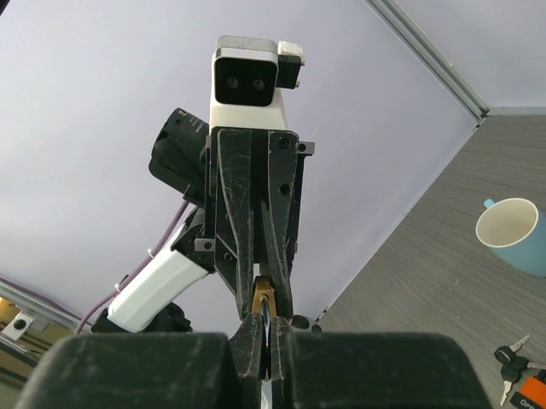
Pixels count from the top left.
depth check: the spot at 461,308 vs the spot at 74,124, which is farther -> I think the spot at 74,124.
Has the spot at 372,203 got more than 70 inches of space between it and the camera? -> No.
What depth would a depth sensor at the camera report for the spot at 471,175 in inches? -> The spot at 471,175 sits about 23.5 inches away.
